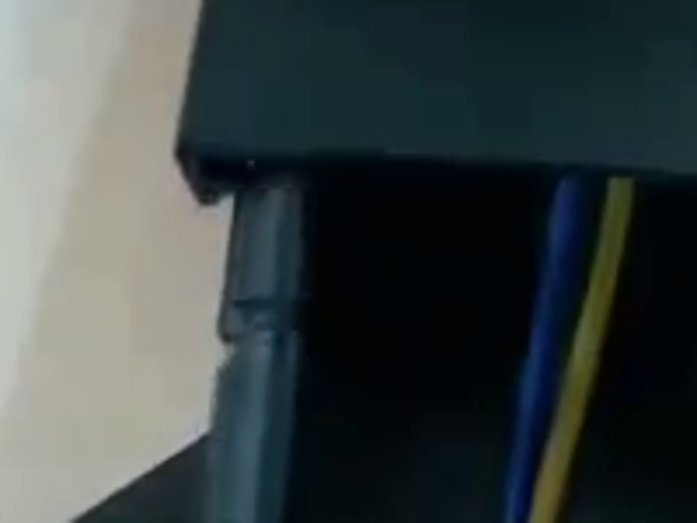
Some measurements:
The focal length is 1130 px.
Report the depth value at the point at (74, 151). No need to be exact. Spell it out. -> Fourteen centimetres
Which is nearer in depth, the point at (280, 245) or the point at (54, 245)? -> The point at (280, 245)
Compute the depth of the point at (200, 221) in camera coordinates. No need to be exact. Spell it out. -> Fourteen centimetres
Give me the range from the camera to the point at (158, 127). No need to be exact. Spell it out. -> Fourteen centimetres
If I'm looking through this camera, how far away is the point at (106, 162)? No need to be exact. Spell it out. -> Fourteen centimetres
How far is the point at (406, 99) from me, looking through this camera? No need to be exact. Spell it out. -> Eight centimetres
